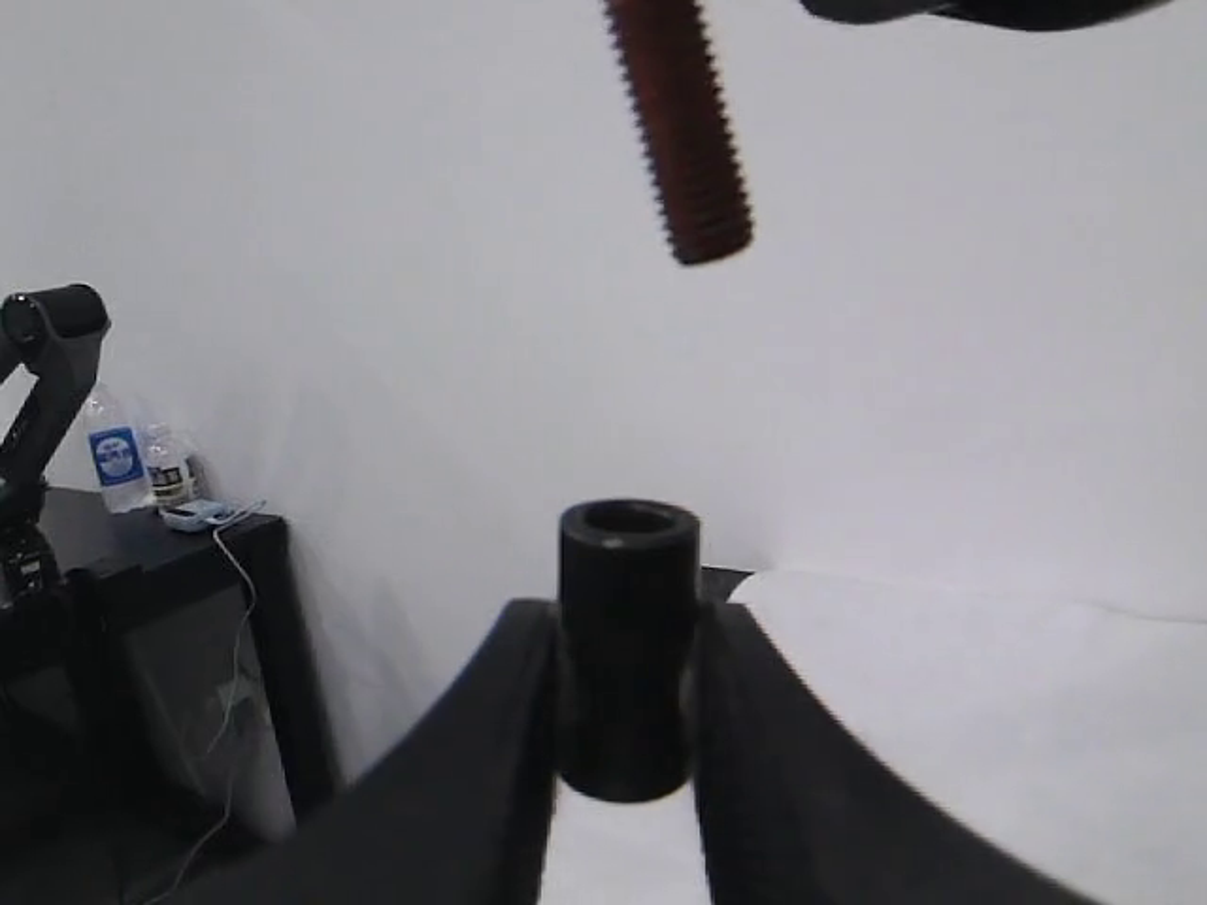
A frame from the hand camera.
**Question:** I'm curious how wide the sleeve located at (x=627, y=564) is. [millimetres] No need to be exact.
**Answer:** 15 mm

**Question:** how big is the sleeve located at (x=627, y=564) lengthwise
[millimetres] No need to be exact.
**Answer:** 35 mm

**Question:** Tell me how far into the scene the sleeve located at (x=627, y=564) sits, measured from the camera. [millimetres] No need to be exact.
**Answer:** 105 mm

